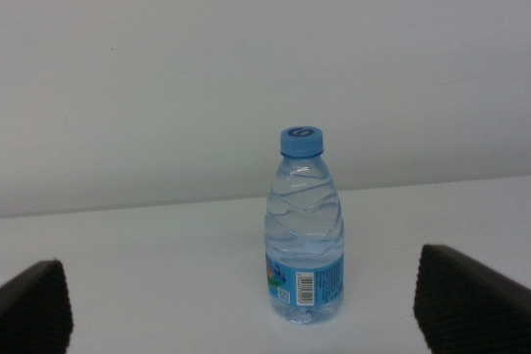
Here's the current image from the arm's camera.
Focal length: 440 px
the blue cap left-right relation to gripper = Right
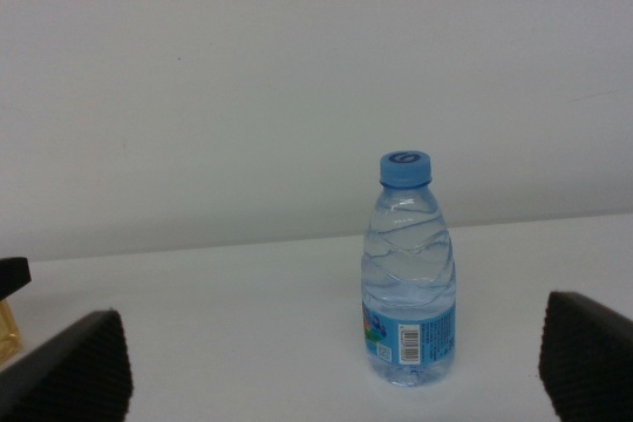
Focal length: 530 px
the blue cap left-right relation to gripper = Right
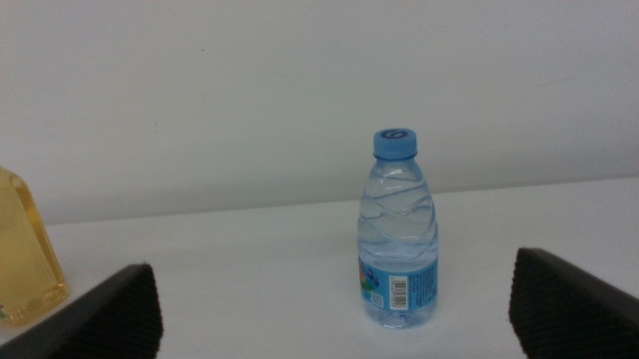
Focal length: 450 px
the blue cap left-right relation to gripper = Right
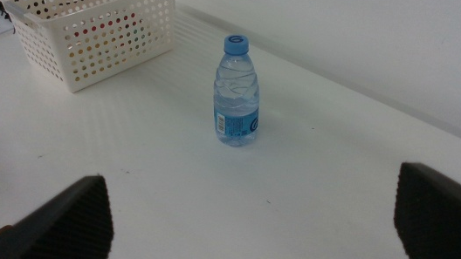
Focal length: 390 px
the blue cap left-right relation to gripper = Left
